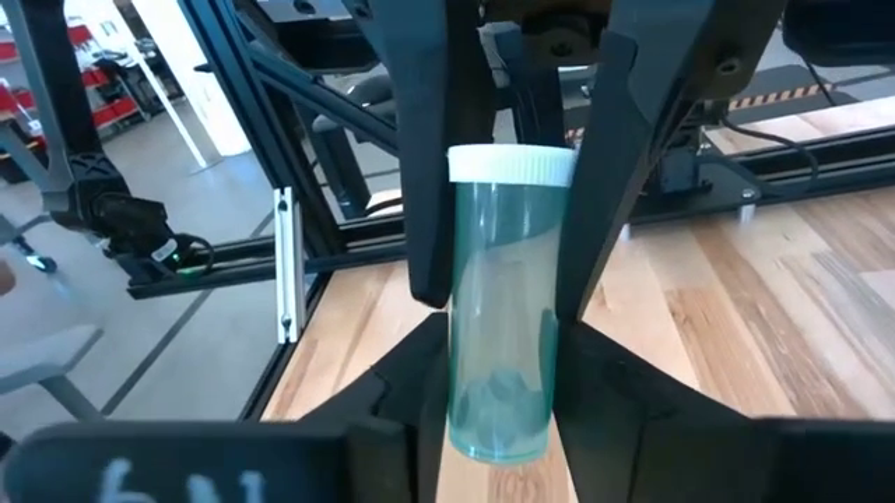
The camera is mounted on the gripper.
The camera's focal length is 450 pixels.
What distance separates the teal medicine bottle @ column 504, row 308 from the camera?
8.4 cm.

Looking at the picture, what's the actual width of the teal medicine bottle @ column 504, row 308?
2.0 cm.

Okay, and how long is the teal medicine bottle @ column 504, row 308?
6.0 cm.

